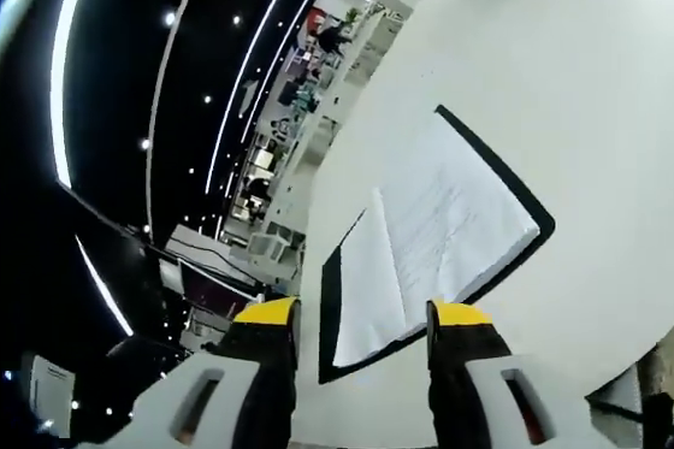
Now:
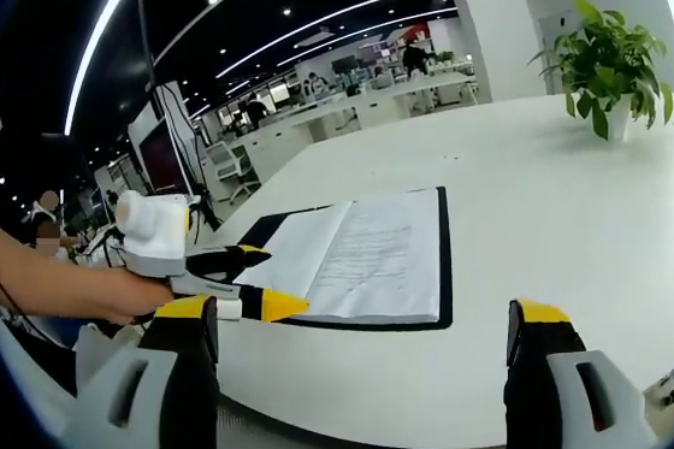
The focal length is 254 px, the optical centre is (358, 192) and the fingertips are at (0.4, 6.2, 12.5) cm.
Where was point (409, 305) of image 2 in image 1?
[501, 237]
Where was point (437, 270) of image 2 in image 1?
[497, 179]
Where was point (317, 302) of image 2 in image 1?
[417, 306]
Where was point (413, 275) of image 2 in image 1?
[481, 205]
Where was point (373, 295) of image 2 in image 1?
[461, 257]
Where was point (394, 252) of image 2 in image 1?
[447, 200]
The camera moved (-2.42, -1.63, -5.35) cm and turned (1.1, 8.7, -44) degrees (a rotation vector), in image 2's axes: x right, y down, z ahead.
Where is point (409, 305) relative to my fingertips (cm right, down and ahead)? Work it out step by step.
In image 1: (501, 237)
Lens distortion: too large to triangulate
Depth ≈ 26.9 cm
Right of the camera ≈ 6.0 cm
Down from the camera ≈ 13.0 cm
From the fingertips = (right, down, depth) - fingertips = (6.0, 13.0, 26.9) - (0.4, 6.2, 12.5) = (5.6, 6.8, 14.4) cm
Between the fingers? no
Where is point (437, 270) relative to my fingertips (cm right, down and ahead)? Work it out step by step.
In image 1: (497, 179)
Lens distortion: too large to triangulate
Depth ≈ 30.5 cm
Right of the camera ≈ 10.2 cm
Down from the camera ≈ 9.9 cm
From the fingertips = (right, down, depth) - fingertips = (10.2, 9.9, 30.5) - (0.4, 6.2, 12.5) = (9.8, 3.7, 18.0) cm
Between the fingers? no
